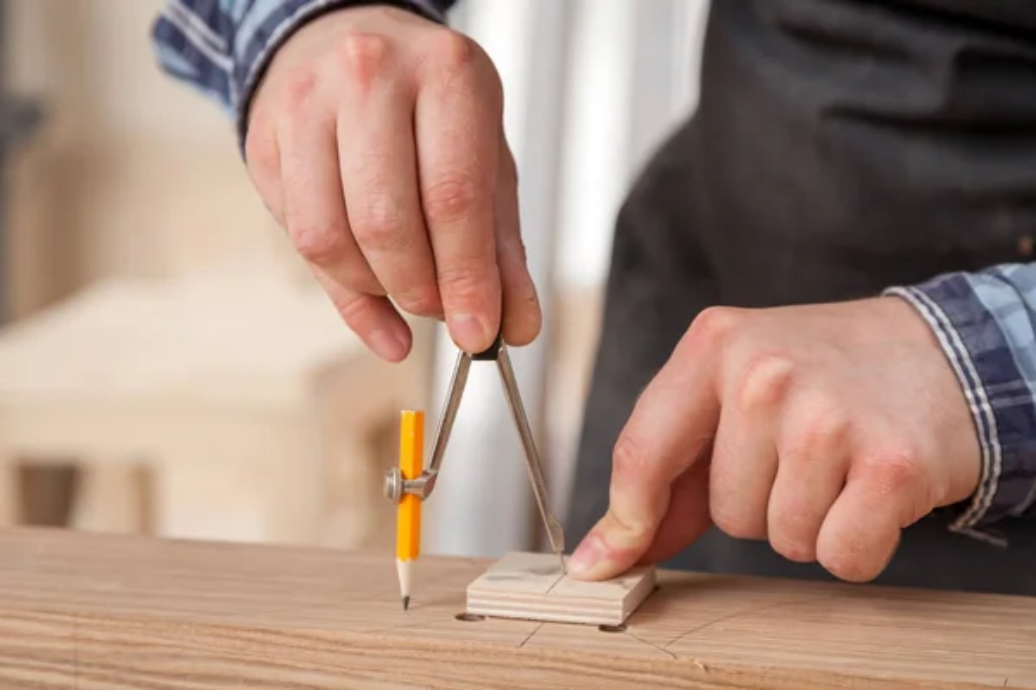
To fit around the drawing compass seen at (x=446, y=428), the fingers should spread 4.7 cm.
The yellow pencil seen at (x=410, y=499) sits 67.7 cm from the camera.
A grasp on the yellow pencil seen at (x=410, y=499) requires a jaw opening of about 0.6 cm.
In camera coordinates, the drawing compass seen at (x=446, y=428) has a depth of 68.1 cm.
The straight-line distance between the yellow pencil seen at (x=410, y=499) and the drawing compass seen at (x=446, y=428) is 2.5 cm.
